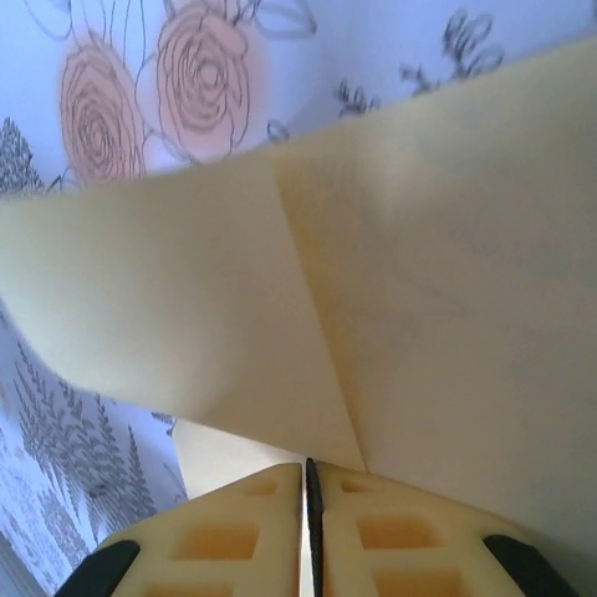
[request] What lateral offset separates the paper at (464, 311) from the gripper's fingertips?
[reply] Right by 0.019 meters
